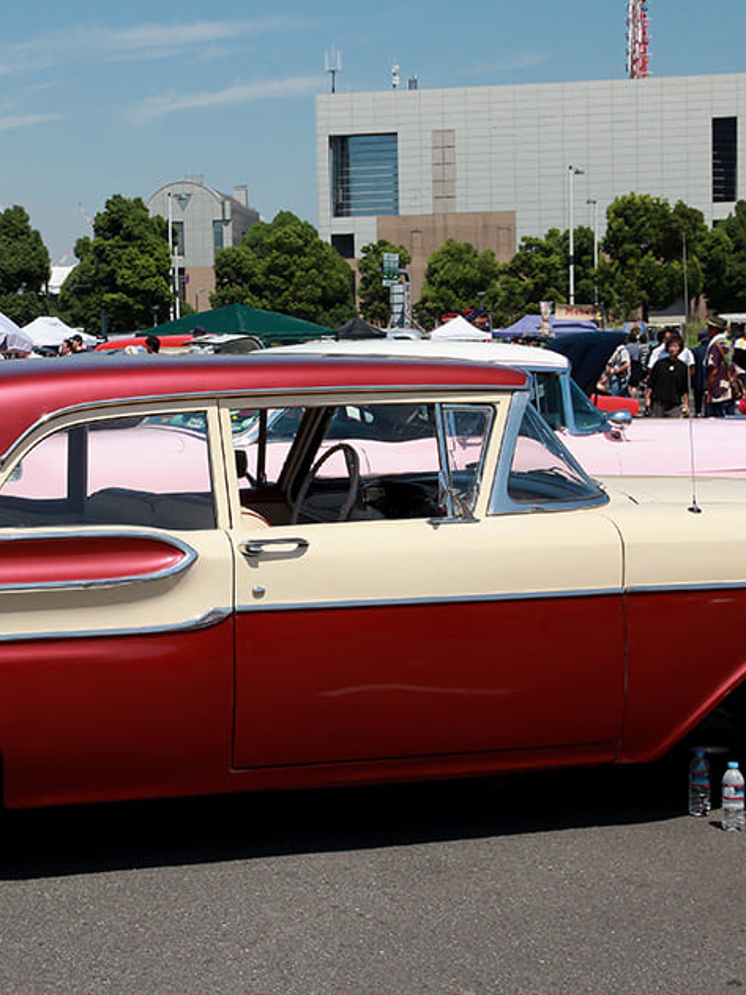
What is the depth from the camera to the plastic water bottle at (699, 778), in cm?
507.4
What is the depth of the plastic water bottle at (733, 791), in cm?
490.6
